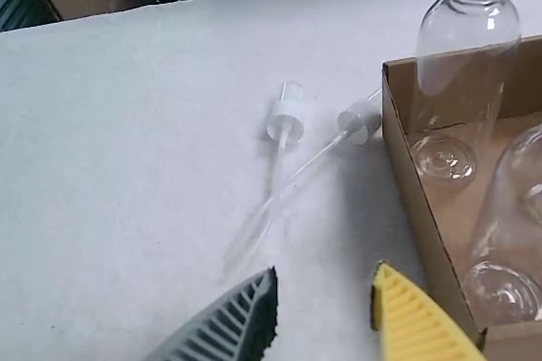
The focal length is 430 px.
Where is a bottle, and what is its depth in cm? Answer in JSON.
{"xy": [459, 85], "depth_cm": 18.6}
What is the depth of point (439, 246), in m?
0.16
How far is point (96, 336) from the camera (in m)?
0.20
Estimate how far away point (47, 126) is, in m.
0.28
